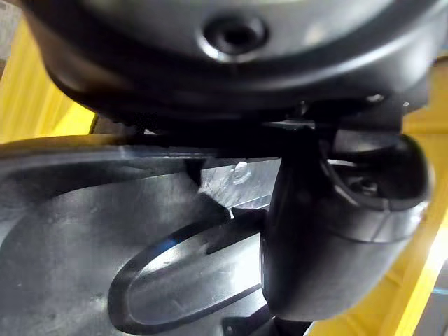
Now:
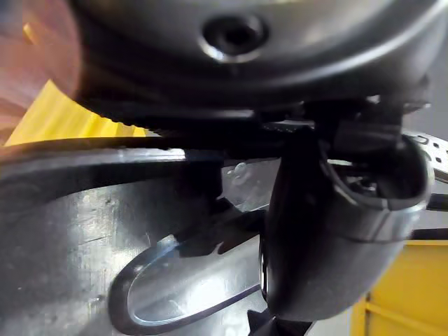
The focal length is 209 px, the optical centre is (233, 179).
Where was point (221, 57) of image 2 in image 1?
moved
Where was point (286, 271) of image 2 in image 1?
on the gripper
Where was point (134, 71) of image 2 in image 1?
on the gripper
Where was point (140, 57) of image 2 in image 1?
on the gripper
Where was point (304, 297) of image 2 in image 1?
on the gripper
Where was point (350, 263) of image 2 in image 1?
on the gripper
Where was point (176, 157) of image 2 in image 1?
moved
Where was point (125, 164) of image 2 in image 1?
on the gripper
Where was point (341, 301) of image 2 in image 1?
on the gripper
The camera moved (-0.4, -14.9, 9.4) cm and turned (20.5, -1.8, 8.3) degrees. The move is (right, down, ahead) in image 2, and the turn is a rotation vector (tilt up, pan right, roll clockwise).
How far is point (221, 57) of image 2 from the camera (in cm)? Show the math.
Same point in image 1: it moved, so can't triangulate
Depth by eye: about 4.4 cm
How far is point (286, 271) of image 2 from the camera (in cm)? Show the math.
Same point in image 1: it moves with the camera, so can't triangulate
Depth by eye: about 7.0 cm
